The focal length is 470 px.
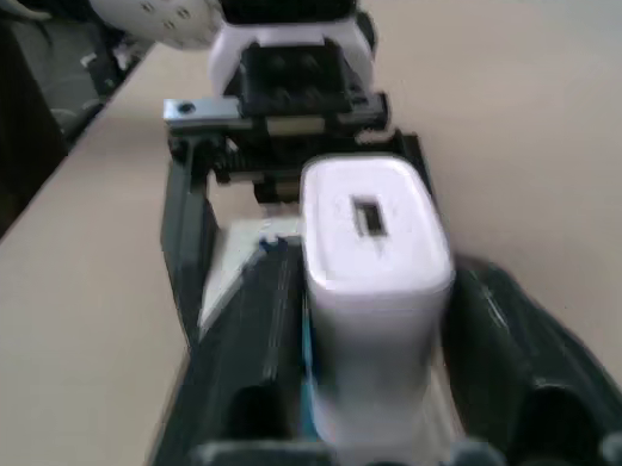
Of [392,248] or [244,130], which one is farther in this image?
[244,130]

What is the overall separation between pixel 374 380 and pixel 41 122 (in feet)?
3.13

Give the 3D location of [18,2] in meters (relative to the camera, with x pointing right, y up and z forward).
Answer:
(-0.143, 0.113, 0.229)

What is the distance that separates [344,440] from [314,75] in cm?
11.3

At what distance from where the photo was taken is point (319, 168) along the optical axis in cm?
9.6

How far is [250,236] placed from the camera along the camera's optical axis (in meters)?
0.15

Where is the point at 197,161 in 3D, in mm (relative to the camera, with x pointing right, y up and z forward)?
(-38, 24, 158)

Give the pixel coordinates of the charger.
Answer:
[371,249]

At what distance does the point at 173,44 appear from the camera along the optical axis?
0.793ft

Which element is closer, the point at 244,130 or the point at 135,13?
the point at 244,130

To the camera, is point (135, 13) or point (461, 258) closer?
point (461, 258)

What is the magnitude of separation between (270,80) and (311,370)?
101mm

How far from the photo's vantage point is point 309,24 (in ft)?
0.53

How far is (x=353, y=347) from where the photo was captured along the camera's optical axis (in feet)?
0.26

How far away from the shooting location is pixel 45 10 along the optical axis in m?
0.23

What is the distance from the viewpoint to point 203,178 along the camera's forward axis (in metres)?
0.16

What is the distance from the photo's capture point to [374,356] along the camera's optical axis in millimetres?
79

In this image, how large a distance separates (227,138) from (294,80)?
31 millimetres
